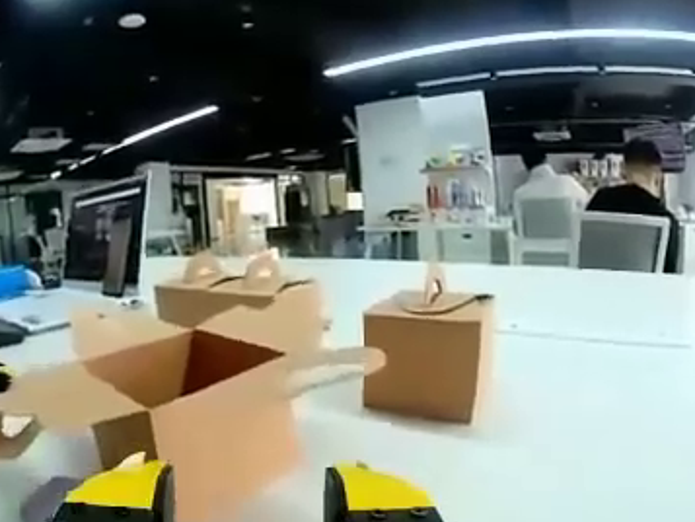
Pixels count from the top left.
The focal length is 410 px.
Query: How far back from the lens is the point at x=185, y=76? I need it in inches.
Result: around 154.4 in
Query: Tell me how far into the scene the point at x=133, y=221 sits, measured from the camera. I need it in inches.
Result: around 28.6 in
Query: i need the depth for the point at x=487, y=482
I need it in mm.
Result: around 222 mm
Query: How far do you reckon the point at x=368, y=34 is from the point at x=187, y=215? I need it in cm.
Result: around 324.3 cm
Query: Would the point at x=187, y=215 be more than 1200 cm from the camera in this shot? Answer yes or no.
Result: no
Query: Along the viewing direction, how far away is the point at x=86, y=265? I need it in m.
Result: around 0.795 m
